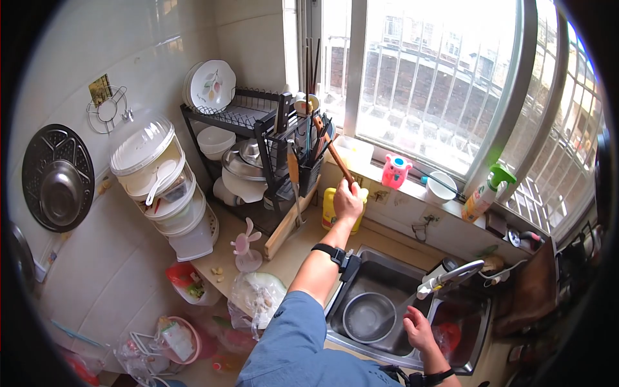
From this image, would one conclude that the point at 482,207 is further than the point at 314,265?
Yes

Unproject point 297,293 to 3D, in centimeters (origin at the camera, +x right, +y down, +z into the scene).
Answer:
(-2.3, 20.8, 32.3)

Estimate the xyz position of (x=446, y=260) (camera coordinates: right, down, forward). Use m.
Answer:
(0.415, 0.243, 0.461)

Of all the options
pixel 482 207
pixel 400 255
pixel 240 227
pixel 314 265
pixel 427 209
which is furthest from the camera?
pixel 240 227

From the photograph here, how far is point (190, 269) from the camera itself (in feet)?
2.48

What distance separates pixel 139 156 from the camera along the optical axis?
1.243 ft

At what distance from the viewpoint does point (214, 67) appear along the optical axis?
1.775 ft

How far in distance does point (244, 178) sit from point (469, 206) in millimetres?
725

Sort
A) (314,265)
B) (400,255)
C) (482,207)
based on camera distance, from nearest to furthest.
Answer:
(314,265)
(482,207)
(400,255)

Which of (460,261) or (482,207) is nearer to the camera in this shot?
(482,207)

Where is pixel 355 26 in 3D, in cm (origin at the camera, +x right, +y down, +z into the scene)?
(13.3, -44.8, 43.7)

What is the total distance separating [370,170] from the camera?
657 millimetres

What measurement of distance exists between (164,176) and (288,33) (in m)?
0.55

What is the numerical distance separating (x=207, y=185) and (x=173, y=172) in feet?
1.27

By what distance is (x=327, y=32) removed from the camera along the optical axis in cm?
94.6

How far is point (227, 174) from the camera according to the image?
2.037 ft

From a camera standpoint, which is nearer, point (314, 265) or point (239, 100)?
point (314, 265)

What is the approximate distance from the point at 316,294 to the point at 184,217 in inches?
19.55

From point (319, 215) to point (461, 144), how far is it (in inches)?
35.46

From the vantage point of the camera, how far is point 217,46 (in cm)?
58.8

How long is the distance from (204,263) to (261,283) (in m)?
0.27

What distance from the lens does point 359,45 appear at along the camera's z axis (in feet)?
1.55

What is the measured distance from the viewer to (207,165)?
0.79 metres
